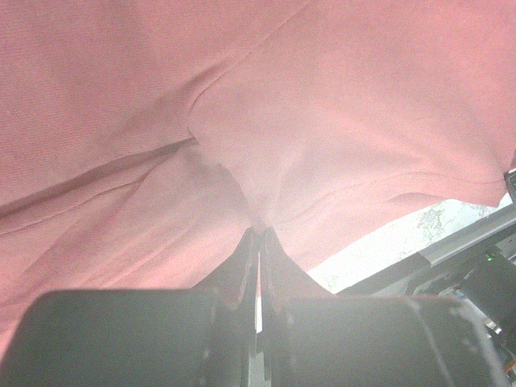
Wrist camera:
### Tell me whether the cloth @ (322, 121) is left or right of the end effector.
right

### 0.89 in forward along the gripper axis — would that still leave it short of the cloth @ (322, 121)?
yes

